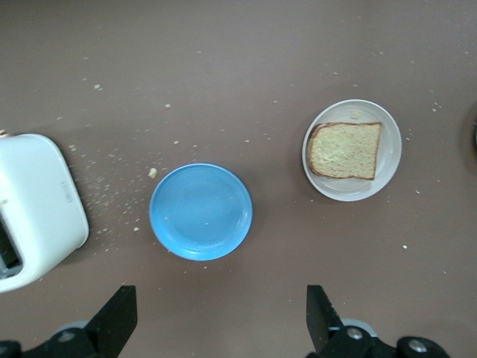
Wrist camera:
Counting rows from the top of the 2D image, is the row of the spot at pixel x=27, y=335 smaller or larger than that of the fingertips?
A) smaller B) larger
B) larger
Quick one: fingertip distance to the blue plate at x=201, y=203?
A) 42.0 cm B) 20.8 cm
A) 42.0 cm
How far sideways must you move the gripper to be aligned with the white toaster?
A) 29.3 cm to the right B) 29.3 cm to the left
B) 29.3 cm to the left
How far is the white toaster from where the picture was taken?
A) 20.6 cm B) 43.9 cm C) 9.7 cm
B) 43.9 cm
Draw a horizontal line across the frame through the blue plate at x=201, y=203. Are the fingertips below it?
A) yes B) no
A) yes
